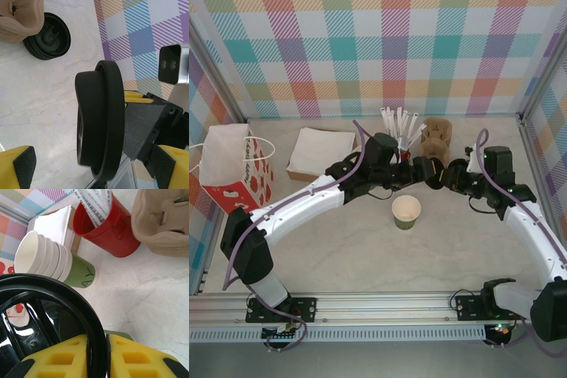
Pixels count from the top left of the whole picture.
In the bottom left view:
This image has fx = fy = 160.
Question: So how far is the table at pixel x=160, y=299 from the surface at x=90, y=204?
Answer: Roughly 21.3 cm in a straight line.

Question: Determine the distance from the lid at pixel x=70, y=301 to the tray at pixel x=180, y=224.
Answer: Roughly 21.0 cm.

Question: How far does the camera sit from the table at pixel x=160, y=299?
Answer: It's 27.3 cm away.

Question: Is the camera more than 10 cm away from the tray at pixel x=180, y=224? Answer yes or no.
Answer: Yes.

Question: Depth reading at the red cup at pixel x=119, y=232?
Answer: It's roughly 27.2 cm from the lens.

